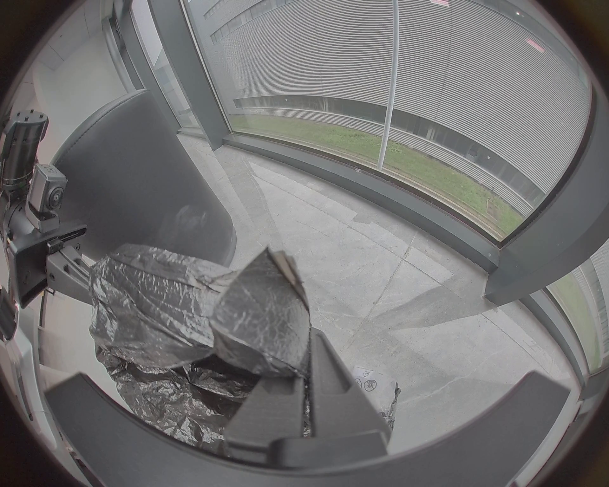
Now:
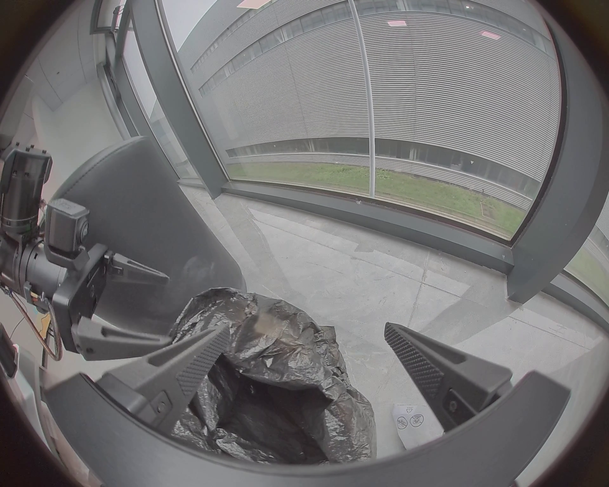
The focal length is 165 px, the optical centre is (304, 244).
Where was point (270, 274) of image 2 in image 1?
[260, 229]
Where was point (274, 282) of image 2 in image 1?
[263, 237]
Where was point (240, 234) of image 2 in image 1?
[236, 187]
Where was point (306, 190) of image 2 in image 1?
[308, 150]
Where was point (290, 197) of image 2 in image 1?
[290, 155]
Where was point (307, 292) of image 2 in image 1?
[292, 249]
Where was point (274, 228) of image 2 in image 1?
[270, 184]
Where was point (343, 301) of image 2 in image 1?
[324, 262]
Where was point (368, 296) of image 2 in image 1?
[348, 262]
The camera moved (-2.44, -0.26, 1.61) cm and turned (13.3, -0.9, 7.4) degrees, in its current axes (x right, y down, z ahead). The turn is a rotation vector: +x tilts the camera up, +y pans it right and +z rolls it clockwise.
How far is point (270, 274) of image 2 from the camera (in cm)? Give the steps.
Match in image 1: (260, 229)
Lens distortion: small
With the camera's turn undone = (260, 229) rotated by (-13.3, 0.9, -7.4) degrees = (263, 273)
Parallax in x = 263 - 270 = -7 px, too small to triangulate
Depth by eye ≈ 48.6 cm
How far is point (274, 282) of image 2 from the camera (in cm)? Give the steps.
Match in image 1: (263, 237)
Lens distortion: small
With the camera's turn undone = (263, 237) rotated by (-13.3, 0.9, -7.4) degrees = (267, 281)
Parallax in x = 267 - 274 = -7 px, too small to triangulate
Depth by eye ≈ 46.5 cm
